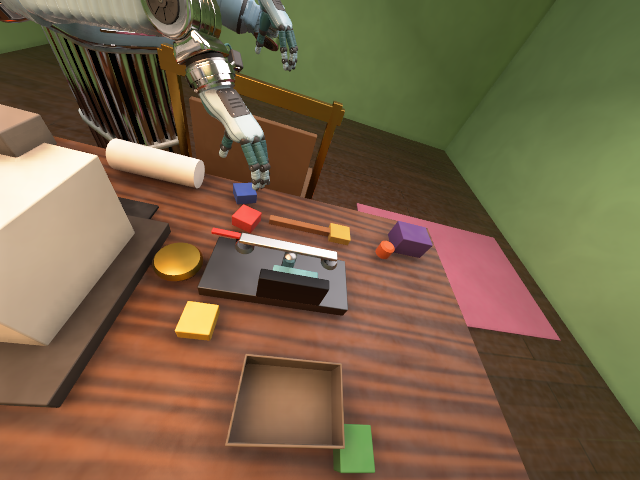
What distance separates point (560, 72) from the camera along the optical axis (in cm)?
218.7

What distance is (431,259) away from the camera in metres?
0.66

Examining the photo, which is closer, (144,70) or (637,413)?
(144,70)

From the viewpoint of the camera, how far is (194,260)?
0.42 m

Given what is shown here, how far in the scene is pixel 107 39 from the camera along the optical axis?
0.60m

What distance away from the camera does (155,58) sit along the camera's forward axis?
73.3 cm

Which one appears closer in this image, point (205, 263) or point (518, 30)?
point (205, 263)

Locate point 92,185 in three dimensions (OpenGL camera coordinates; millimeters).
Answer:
(-309, 74, -306)

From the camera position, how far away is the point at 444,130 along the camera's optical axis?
3.39 m

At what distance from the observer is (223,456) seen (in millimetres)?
292

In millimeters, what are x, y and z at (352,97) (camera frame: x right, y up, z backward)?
(446, 1956, -3092)

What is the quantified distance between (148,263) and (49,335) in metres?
0.15

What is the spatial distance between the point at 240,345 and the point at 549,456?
1.72 meters

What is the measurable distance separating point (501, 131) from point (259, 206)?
3346 mm

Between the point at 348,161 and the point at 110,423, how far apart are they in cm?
251.3

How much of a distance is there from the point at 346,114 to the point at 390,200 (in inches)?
70.77

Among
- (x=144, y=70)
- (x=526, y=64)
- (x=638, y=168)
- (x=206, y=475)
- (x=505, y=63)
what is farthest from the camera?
(x=505, y=63)

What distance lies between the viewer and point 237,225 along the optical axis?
0.53m

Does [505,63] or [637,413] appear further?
[505,63]

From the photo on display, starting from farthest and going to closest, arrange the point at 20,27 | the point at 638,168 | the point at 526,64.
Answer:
the point at 526,64 → the point at 20,27 → the point at 638,168

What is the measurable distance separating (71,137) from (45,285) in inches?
80.06

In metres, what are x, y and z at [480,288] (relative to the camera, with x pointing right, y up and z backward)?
(1.239, -0.374, -1.739)

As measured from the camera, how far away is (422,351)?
466mm
